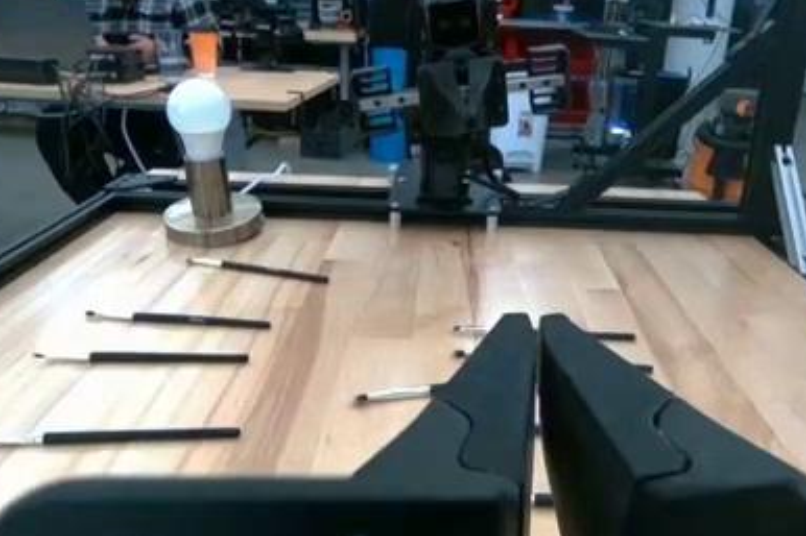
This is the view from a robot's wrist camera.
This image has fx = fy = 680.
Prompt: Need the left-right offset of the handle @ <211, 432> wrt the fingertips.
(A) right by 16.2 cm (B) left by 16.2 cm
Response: B

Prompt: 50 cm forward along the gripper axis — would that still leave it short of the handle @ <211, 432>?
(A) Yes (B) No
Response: B

